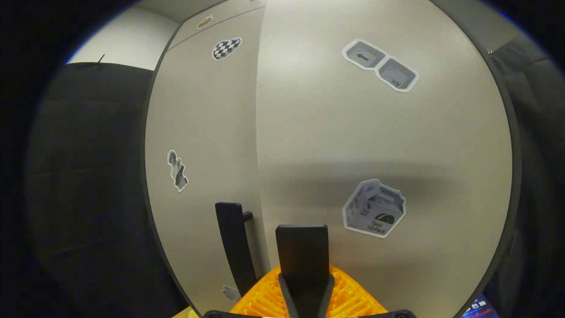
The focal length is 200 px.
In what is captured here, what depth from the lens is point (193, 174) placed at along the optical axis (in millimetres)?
229

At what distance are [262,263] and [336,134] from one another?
178 mm

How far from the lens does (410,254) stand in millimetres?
120

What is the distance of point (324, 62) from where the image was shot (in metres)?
0.151

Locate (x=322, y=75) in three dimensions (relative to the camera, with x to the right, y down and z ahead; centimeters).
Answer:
(3.2, -8.5, 15.1)

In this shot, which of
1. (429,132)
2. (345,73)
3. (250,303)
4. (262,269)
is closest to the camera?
(250,303)

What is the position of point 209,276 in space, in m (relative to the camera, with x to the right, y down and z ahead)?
(-0.121, 0.196, 0.227)

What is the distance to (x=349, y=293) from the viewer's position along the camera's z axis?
0.077 meters

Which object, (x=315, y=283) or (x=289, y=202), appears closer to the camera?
(x=315, y=283)

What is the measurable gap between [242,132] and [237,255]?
0.144 m

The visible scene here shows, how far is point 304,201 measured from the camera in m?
0.150

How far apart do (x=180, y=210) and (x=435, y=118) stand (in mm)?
326

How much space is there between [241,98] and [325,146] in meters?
0.120

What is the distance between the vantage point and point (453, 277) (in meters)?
0.098

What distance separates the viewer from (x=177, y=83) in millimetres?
262

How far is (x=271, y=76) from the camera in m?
0.166

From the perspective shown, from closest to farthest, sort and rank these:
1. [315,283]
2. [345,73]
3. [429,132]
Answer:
[315,283] < [429,132] < [345,73]

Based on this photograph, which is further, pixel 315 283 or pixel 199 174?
pixel 199 174

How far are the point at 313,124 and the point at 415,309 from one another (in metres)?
0.252

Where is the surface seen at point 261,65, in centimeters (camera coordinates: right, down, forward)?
(-2.4, -10.7, 17.1)

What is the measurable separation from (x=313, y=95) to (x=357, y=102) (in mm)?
36

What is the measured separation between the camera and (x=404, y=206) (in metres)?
0.126

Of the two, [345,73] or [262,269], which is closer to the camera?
[345,73]
